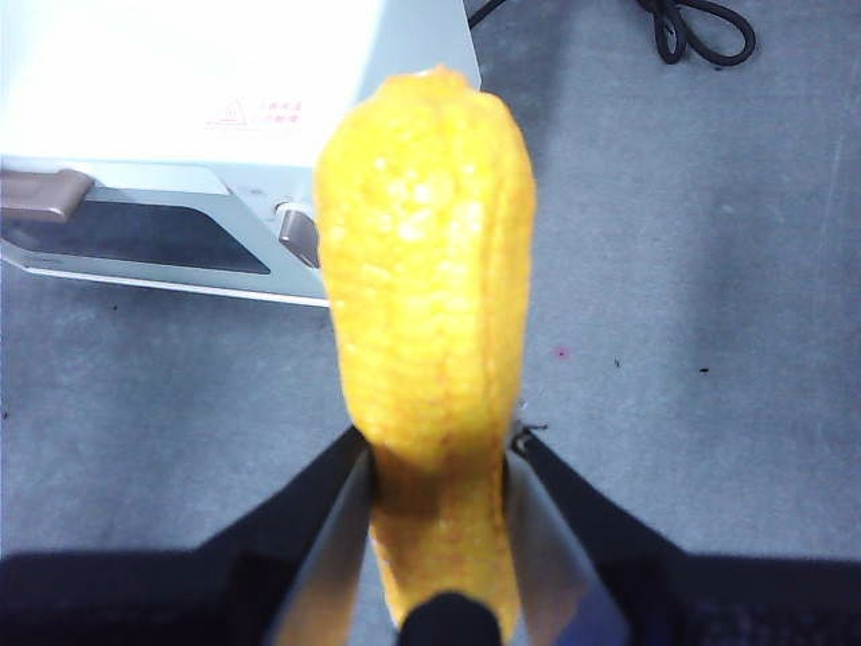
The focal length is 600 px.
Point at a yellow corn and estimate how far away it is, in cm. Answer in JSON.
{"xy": [424, 271], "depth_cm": 9.6}
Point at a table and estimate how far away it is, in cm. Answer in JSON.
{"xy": [674, 271], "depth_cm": 42.6}
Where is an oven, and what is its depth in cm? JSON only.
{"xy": [203, 80], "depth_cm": 29.8}
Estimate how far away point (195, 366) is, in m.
0.483
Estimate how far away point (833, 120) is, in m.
0.443
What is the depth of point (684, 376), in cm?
39.8
